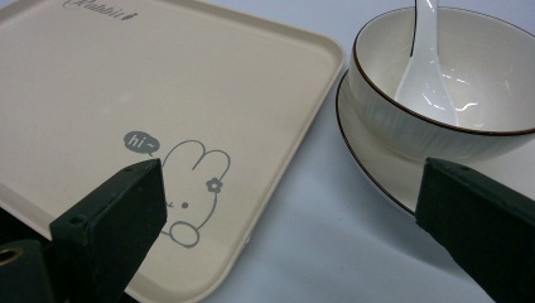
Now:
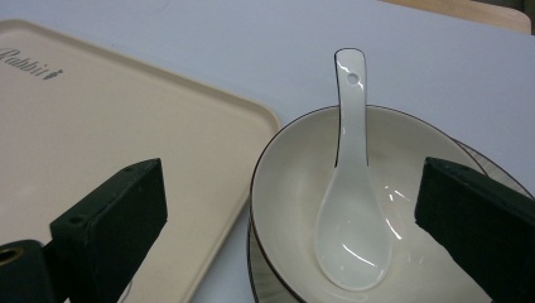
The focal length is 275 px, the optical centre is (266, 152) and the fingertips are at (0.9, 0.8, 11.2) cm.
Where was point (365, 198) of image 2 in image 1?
[435, 80]
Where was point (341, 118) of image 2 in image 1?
[417, 15]
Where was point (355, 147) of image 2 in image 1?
[429, 39]
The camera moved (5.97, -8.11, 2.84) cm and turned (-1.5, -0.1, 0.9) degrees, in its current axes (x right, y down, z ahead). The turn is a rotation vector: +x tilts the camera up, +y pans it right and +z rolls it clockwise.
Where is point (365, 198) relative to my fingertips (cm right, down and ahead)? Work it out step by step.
Same point in image 1: (435, 80)
Lens distortion: small
Without the rotation = (435, 80) rotated by (1.5, 0.1, -0.9) degrees = (436, 69)
Shift in y = 69 - 198 = -129 px
Pixels from centre = 69 - 152 = -83 px
Depth = (focal length * move down - pixels from centre * move ahead) / shift = (275 * (-8.11) - (-83) * 2.84) / (-129) = (-2230.25 - (-235.72)) / (-129) = -1994.53 / (-129) = 15.5 cm
Right of the camera = (x - centre x) * depth / focal length = (365 - 266) * 15.5 / 275 = 5.6 cm
Down from the camera = (y - centre y) * depth / focal length = (198 - 152) * 15.5 / 275 = 2.6 cm
Offset = (right, down, depth) - fingertips = (5.6, 2.6, 15.5) - (0.9, 0.8, 11.2) = (4.7, 1.8, 4.3) cm
Would closing now pinch that exact spot? no
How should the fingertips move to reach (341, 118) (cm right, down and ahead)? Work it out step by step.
Same point in image 1: (417, 15)
Lens distortion: small
Without the rotation = (417, 15) rotated by (1.5, 0.1, -0.9) degrees = (417, 3)
Shift in y = 3 - 118 = -115 px
Pixels from centre = 3 - 152 = -149 px
Depth = (focal length * move down - pixels from centre * move ahead) / shift = (275 * (-8.11) - (-149) * 2.84) / (-115) = (-2230.25 - (-423.16)) / (-115) = -1807.09 / (-115) = 15.7 cm
Right of the camera = (x - centre x) * depth / focal length = (341 - 266) * 15.7 / 275 = 4.3 cm
Down from the camera = (y - centre y) * depth / focal length = (118 - 152) * 15.7 / 275 = -1.9 cm
Offset = (right, down, depth) - fingertips = (4.3, -1.9, 15.7) - (0.9, 0.8, 11.2) = (3.4, -2.7, 4.5) cm
Would closing now pinch that exact spot? no
